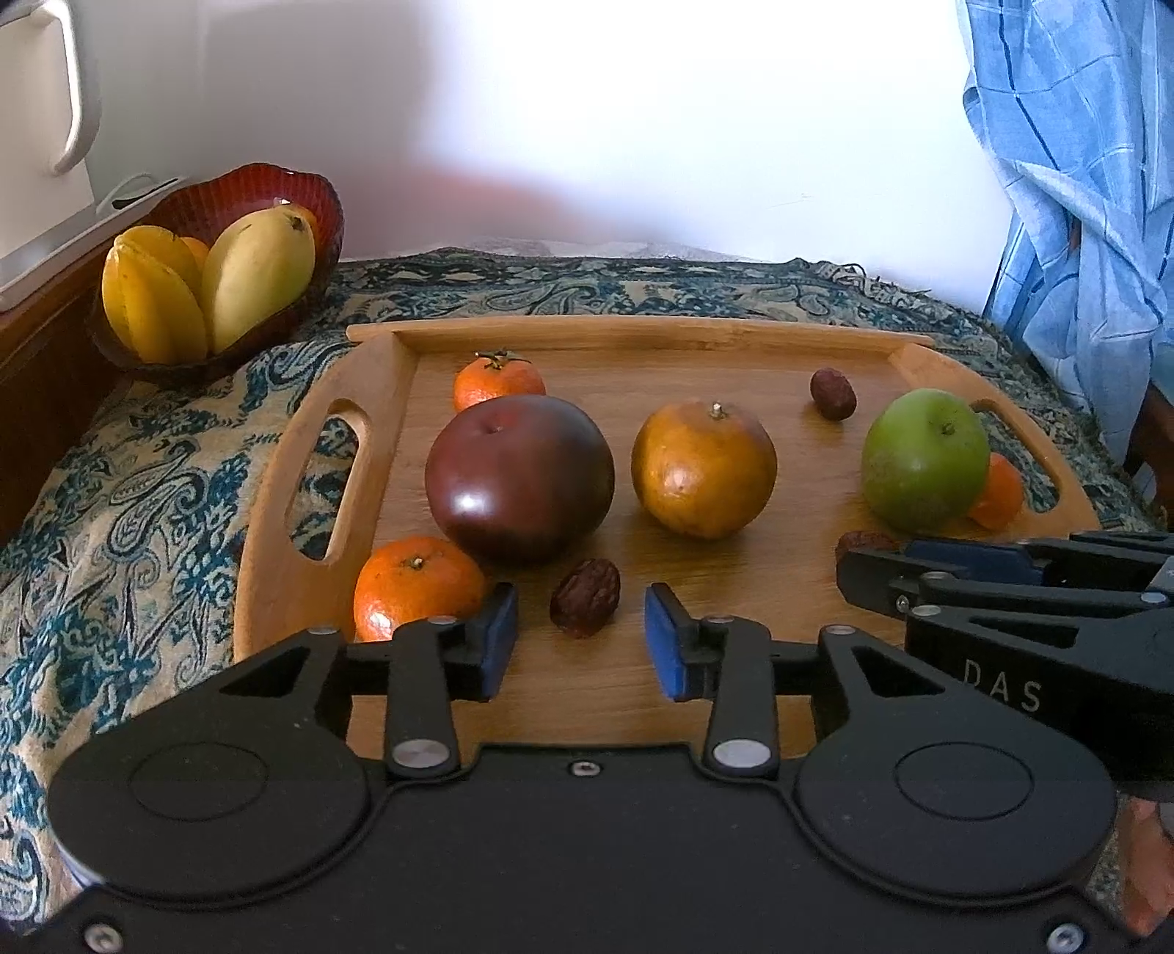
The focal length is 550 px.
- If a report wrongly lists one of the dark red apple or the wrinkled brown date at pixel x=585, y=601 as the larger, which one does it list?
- the wrinkled brown date
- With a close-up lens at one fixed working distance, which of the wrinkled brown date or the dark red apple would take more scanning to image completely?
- the dark red apple
